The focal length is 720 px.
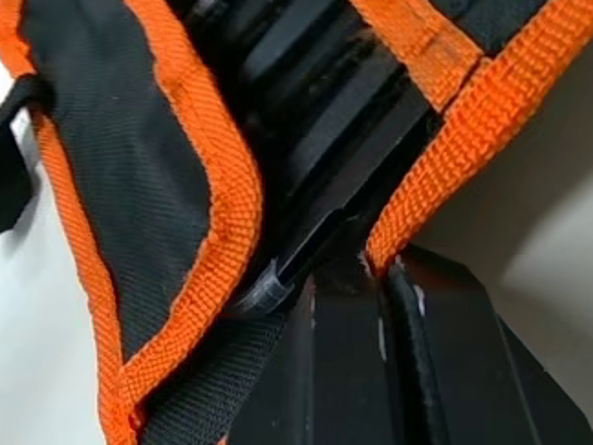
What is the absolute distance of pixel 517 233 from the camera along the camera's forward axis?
0.315 ft

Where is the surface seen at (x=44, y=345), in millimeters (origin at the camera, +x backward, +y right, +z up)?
(-178, -62, -30)

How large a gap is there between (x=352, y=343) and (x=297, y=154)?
0.162 feet

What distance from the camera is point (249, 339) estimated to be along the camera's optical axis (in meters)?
0.110

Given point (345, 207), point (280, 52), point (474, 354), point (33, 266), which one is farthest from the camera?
point (33, 266)

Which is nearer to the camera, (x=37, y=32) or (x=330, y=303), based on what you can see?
(x=330, y=303)

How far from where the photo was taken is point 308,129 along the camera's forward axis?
0.371 ft

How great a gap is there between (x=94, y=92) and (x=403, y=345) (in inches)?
4.91

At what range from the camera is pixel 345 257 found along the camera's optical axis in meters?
0.091

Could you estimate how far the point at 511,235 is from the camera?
0.096m

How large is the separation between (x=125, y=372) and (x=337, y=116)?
58mm

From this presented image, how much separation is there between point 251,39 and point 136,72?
0.125 feet

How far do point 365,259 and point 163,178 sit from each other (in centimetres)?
5.6

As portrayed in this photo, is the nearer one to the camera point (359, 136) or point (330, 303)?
point (330, 303)

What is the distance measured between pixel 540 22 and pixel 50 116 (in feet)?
0.475

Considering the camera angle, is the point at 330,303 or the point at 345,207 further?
the point at 345,207

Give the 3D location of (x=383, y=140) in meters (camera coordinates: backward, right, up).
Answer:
(-0.100, 0.012, 0.011)

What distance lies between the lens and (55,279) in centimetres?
18.5

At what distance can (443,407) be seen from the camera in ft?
0.208

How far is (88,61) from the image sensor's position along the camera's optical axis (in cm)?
18.2

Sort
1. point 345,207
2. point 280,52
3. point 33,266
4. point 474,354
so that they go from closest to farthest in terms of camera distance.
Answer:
point 474,354 < point 345,207 < point 280,52 < point 33,266

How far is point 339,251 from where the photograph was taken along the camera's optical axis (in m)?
0.100

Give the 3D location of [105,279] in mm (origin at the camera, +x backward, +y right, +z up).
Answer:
(-143, -38, -11)
